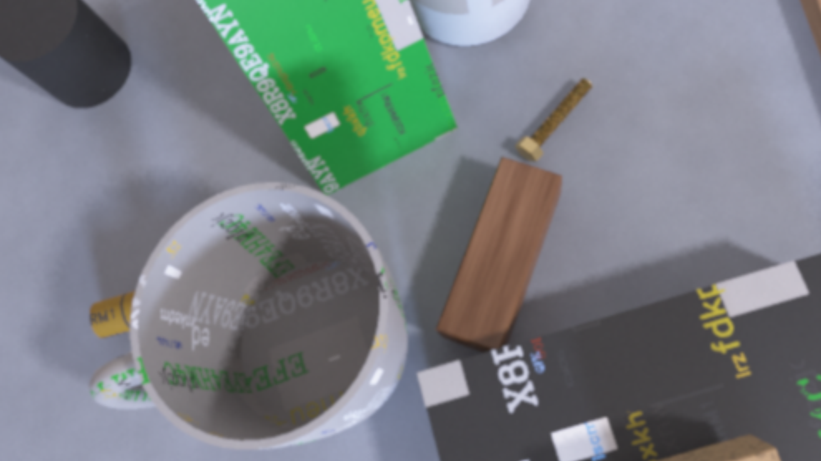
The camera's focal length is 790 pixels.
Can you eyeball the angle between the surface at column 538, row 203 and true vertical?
Roughly 90°.
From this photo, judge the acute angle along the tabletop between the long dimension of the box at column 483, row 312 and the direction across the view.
Roughly 68°.
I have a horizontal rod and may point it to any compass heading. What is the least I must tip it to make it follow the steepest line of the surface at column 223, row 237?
Roughly 86°.
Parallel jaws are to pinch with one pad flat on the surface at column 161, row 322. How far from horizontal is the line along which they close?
Roughly 3°.
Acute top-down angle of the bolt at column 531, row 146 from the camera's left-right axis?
Roughly 48°.
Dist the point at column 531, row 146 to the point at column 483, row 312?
Roughly 6.9 cm.
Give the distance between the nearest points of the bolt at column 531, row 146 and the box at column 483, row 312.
Roughly 0.7 cm.
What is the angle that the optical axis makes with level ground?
Roughly 72°.
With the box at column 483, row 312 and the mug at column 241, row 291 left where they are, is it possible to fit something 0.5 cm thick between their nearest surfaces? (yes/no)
Yes.
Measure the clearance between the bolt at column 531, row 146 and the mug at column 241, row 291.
Roughly 7.1 cm.
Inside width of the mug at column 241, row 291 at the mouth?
Roughly 7.2 cm.
